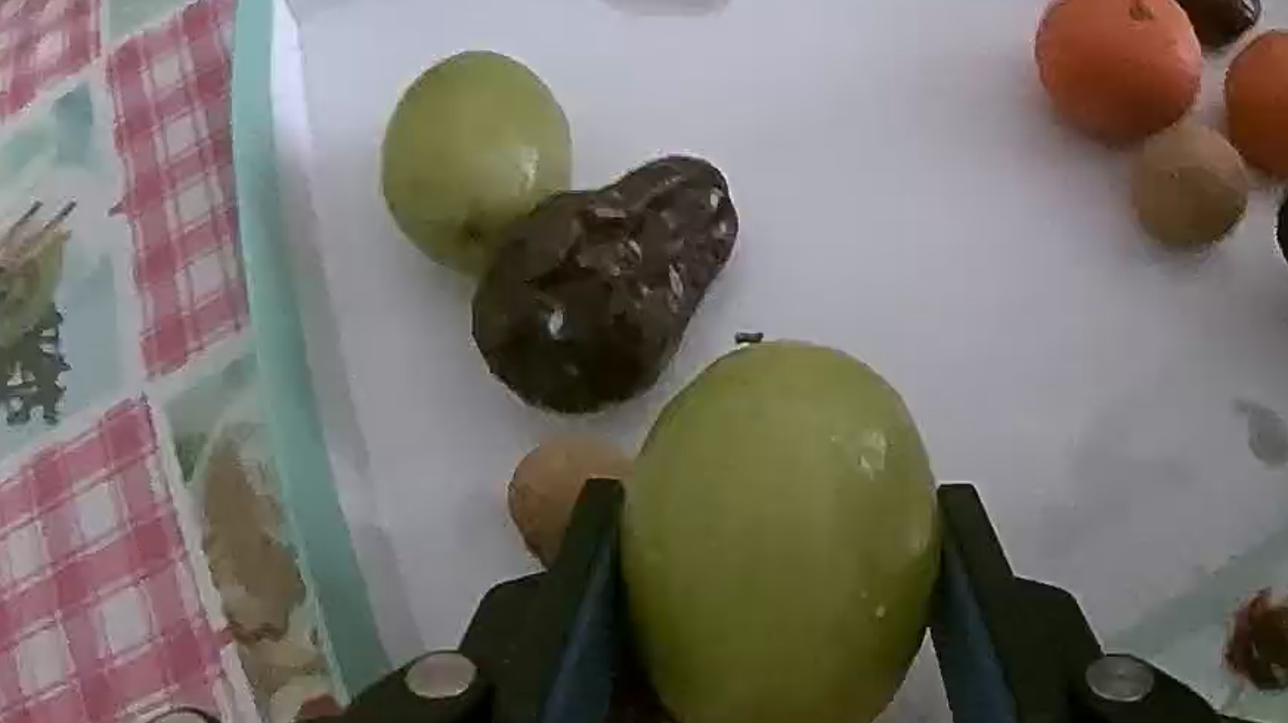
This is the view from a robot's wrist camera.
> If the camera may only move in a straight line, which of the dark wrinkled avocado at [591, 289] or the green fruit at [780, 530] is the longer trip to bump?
the dark wrinkled avocado
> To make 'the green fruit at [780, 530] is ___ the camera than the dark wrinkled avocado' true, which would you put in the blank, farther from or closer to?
closer to
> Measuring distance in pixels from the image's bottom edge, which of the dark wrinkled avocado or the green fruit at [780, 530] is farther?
the dark wrinkled avocado
